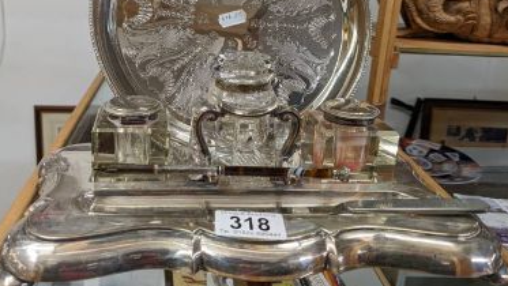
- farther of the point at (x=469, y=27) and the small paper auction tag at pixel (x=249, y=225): The point at (x=469, y=27)
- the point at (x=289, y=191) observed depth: 50cm
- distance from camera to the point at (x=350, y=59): 62cm
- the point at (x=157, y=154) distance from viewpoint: 52cm
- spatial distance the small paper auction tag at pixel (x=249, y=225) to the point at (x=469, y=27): 34cm
